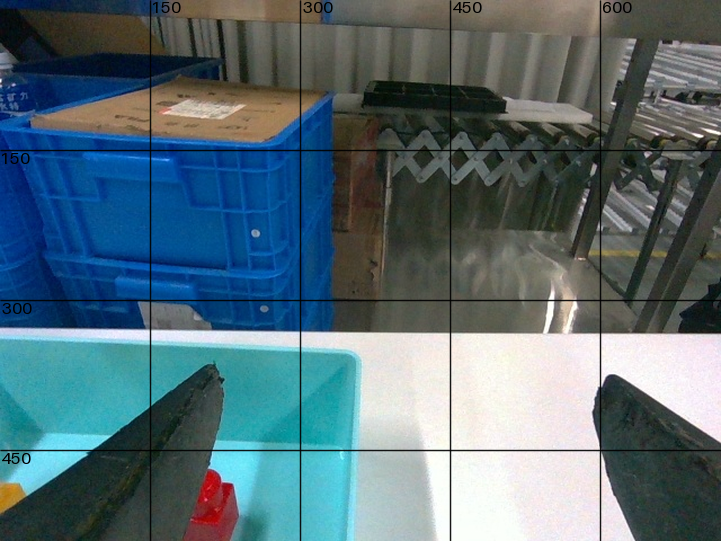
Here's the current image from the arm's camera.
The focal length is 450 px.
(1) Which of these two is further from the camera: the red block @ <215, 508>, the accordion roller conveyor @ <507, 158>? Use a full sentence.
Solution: Of the red block @ <215, 508> and the accordion roller conveyor @ <507, 158>, the more remote from the camera is the accordion roller conveyor.
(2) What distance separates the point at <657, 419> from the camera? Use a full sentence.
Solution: The distance between the camera and the point at <657, 419> comes out to 8.4 centimetres.
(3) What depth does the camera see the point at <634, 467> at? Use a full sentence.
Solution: Seen from the camera, the point at <634, 467> lies at a depth of 8.5 centimetres.
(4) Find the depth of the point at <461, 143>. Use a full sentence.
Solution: The camera sees the point at <461, 143> at a depth of 138.6 centimetres.
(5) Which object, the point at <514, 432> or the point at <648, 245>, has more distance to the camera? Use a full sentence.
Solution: Of the point at <514, 432> and the point at <648, 245>, the camera is farther from the point at <648, 245>.
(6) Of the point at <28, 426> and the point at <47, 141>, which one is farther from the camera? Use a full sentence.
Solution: Seen from the camera, of the point at <47, 141> and the point at <28, 426> the further one is the point at <47, 141>.
